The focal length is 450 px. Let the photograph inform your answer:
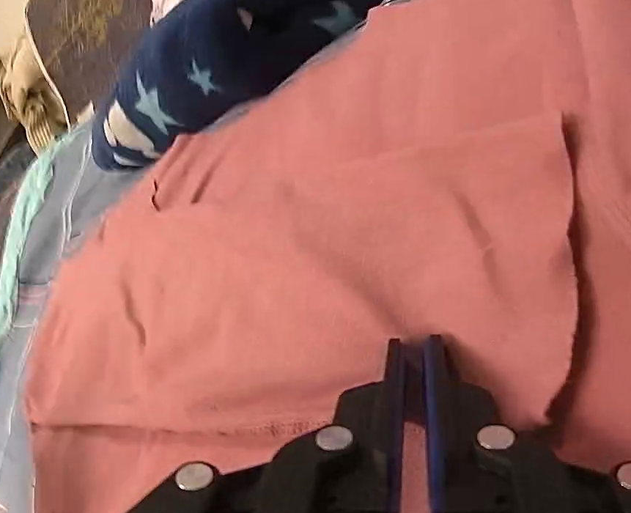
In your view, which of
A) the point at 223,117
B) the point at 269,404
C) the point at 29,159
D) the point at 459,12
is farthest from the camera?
the point at 29,159

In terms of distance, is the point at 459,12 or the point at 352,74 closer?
the point at 459,12

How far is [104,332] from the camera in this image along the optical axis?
0.24m

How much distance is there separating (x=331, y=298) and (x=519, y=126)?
7.4cm

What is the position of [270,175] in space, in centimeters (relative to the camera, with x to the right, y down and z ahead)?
(-2.0, -3.5, 19.6)

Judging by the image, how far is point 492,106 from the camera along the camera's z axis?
0.12 metres

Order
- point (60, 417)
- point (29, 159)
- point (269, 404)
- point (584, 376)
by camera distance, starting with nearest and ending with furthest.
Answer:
point (584, 376) < point (269, 404) < point (60, 417) < point (29, 159)

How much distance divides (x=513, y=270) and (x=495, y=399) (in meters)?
0.03

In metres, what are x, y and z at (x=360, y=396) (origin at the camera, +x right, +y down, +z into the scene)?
(0.009, 0.031, 0.096)

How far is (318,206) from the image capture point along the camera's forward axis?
0.525ft

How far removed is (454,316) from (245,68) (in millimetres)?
215

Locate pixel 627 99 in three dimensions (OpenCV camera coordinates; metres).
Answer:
(0.075, -0.039, 0.088)

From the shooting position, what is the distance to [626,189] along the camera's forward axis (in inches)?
3.17

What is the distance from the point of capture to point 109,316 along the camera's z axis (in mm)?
243

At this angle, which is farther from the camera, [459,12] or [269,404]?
[459,12]

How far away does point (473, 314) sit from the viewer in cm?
10.3

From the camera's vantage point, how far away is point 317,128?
190 millimetres

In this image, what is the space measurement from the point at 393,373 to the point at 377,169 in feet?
0.24

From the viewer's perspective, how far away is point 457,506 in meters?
0.06

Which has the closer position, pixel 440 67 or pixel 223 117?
pixel 440 67

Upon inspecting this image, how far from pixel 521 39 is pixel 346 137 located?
0.07 metres

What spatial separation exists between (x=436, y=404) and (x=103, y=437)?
0.618 ft

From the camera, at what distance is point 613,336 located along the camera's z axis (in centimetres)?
7.4
